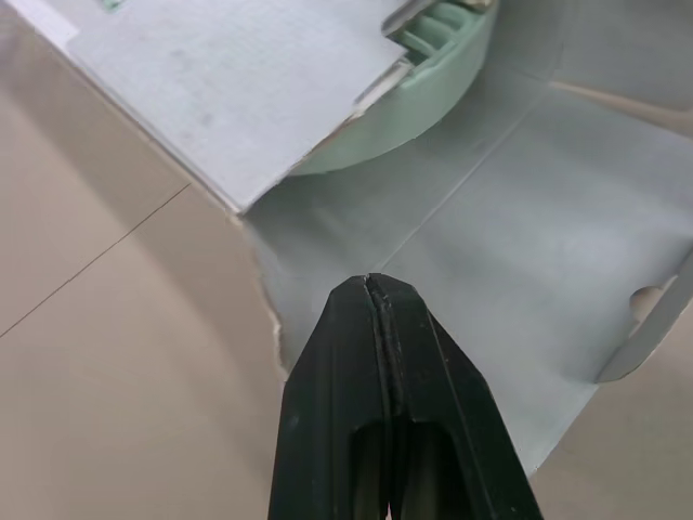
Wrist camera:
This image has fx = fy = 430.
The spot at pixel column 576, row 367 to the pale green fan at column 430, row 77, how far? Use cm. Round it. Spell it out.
Eleven centimetres
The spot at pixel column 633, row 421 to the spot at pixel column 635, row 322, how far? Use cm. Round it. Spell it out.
Three centimetres
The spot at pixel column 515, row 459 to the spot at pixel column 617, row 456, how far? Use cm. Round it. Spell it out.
Eleven centimetres
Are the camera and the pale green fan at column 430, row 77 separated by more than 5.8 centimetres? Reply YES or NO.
YES
